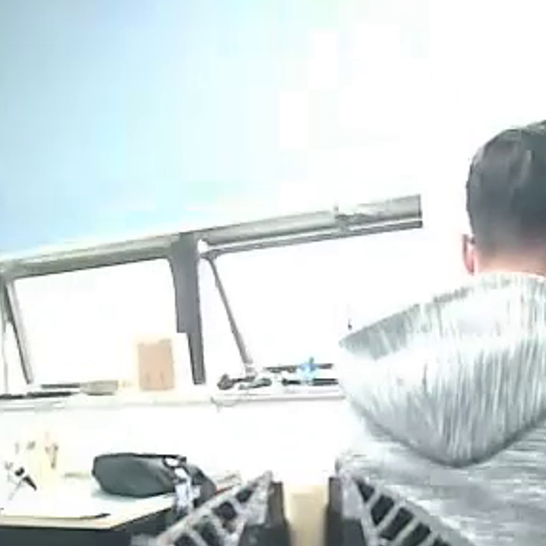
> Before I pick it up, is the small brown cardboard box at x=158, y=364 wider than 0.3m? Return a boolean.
false
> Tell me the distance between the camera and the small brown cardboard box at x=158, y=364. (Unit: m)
2.59
